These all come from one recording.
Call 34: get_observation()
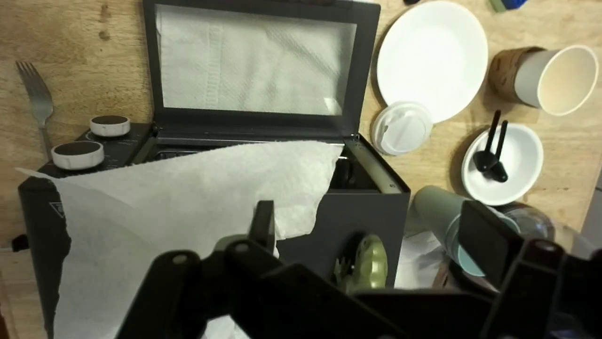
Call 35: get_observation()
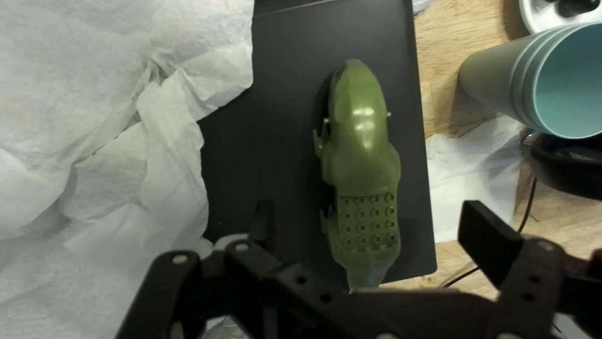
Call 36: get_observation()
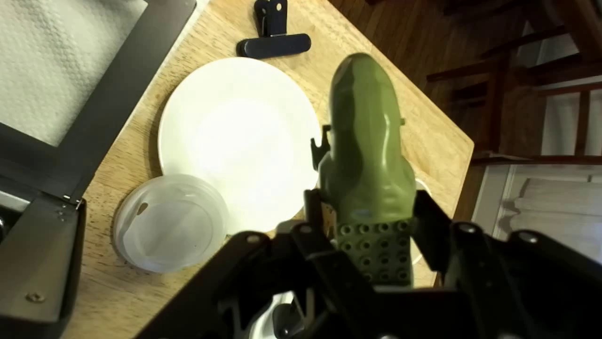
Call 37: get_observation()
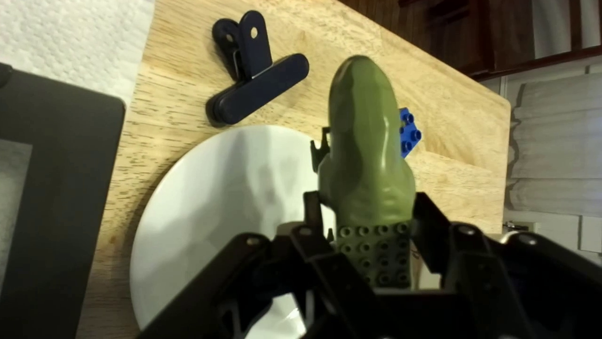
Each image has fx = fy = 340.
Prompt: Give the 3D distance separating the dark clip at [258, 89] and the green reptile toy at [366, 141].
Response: About 11.3 centimetres.

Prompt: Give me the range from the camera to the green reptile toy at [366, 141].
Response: That's 13.8 centimetres.

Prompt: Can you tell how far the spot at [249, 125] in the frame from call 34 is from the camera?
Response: Depth: 48.9 centimetres.

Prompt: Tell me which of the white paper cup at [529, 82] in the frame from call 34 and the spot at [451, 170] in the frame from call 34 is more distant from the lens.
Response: It would be the spot at [451, 170] in the frame from call 34.

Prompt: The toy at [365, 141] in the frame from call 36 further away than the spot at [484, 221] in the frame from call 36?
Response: no

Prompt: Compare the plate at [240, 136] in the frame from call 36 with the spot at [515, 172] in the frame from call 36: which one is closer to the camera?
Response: The closer one is the plate at [240, 136] in the frame from call 36.

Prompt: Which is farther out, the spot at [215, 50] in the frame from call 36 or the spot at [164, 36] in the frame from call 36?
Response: It's the spot at [215, 50] in the frame from call 36.

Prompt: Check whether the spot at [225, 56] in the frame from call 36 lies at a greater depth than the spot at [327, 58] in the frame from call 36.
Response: no

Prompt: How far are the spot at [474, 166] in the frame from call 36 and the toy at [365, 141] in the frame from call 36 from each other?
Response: It comes to 218.0 centimetres.

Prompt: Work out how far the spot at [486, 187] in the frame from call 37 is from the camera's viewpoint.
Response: The spot at [486, 187] in the frame from call 37 sits about 42.6 centimetres away.

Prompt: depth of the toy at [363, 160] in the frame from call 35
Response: I'd say 18.5 centimetres.

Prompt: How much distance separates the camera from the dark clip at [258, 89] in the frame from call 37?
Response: It's roughly 22.8 centimetres from the lens.

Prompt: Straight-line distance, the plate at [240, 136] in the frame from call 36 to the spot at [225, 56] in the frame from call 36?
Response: 8.1 centimetres or so.

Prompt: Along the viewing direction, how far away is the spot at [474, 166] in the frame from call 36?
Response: Depth: 207.7 centimetres.

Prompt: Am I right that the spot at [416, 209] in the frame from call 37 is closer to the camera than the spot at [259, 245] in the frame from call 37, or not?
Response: no

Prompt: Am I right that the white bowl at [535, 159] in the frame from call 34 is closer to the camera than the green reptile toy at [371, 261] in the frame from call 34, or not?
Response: no

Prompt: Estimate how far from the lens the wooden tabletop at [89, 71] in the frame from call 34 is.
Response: The wooden tabletop at [89, 71] in the frame from call 34 sits about 45.0 centimetres away.

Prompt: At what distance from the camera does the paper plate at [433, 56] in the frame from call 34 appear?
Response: The paper plate at [433, 56] in the frame from call 34 sits about 51.2 centimetres away.

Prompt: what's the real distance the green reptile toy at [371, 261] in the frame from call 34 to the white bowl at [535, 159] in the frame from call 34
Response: Approximately 43.0 centimetres.

